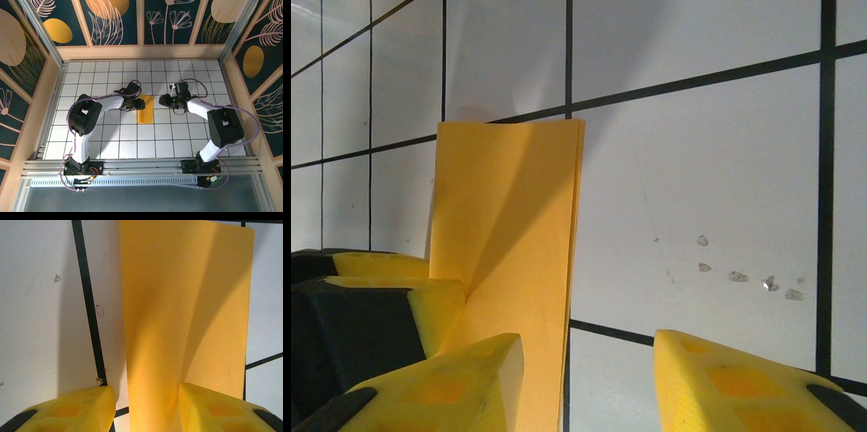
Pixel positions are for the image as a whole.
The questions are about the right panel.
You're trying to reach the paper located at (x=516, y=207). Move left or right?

Left

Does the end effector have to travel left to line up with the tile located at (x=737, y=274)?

No

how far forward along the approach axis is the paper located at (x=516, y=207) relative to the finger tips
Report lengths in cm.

10.1 cm

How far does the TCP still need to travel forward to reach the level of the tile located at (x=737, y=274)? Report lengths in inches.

1.3 in

